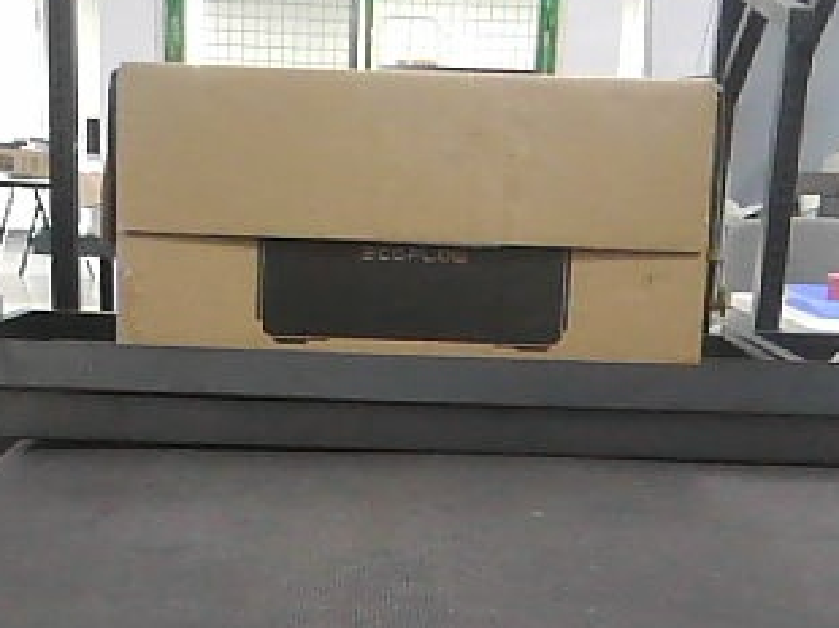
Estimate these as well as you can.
**Question:** What does the cardboard box located at (388, 212) measure across? No need to be exact.
**Answer:** Looks like 21cm.

**Question:** How long would the cardboard box located at (388, 212) be if I held it up to a ruler? No need to be exact.
**Answer:** Around 47cm long.

**Question:** Report the depth value at the cardboard box located at (388, 212). No need to be exact.
**Answer:** Depth: 104cm.

